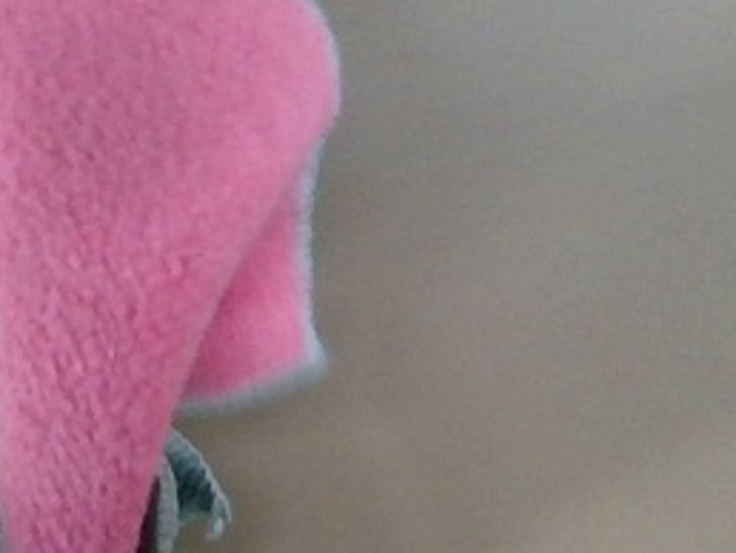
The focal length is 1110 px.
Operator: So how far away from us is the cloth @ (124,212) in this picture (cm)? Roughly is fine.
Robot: It's roughly 13 cm from the lens.
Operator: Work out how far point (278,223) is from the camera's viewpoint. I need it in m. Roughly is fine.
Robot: Point (278,223) sits about 0.19 m away.
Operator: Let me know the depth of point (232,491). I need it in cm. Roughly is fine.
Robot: The depth is 26 cm.
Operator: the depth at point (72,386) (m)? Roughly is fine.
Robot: 0.12 m, roughly.
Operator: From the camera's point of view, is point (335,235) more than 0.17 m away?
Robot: yes
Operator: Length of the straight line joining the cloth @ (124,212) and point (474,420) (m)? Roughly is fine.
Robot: Around 0.14 m, point to point.
